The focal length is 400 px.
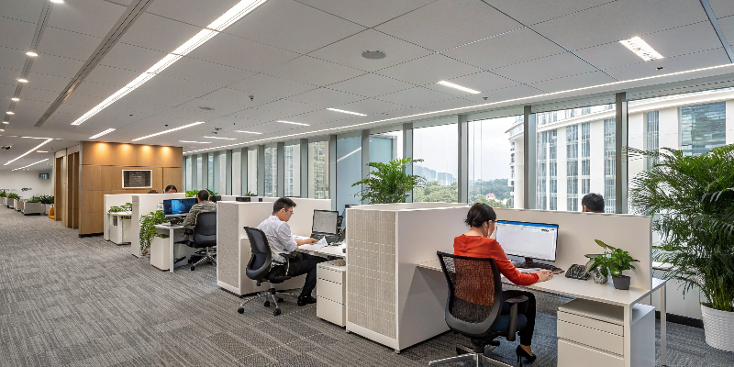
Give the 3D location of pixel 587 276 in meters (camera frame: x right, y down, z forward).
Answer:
(1.56, 0.66, 2.81)

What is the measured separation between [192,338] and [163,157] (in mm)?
9747

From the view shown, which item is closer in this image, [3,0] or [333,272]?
[3,0]

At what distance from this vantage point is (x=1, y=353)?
10.4 feet

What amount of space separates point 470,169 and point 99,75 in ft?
19.0

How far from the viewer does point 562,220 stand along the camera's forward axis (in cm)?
322

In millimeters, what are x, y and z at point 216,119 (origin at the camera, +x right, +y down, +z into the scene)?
(-2812, -1195, 7465)

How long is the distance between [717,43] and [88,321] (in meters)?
6.38

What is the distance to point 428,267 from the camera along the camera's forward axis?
318 centimetres

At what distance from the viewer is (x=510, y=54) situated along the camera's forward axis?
377 cm

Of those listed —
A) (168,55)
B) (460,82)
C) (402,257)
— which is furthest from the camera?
(460,82)

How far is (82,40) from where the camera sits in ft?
11.2

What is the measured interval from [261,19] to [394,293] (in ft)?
7.67

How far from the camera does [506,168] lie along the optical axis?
6.94 m

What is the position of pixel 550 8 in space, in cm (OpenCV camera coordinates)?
(127, -121, 277)

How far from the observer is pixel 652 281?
109 inches

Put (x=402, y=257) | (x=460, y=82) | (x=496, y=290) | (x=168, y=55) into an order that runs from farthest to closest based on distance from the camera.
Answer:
1. (x=460, y=82)
2. (x=168, y=55)
3. (x=402, y=257)
4. (x=496, y=290)

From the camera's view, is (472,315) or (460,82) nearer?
(472,315)

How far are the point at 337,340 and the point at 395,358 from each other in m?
0.59

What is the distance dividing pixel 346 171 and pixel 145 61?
20.3 ft

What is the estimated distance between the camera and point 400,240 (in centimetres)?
318

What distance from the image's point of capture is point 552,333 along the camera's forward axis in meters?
3.59
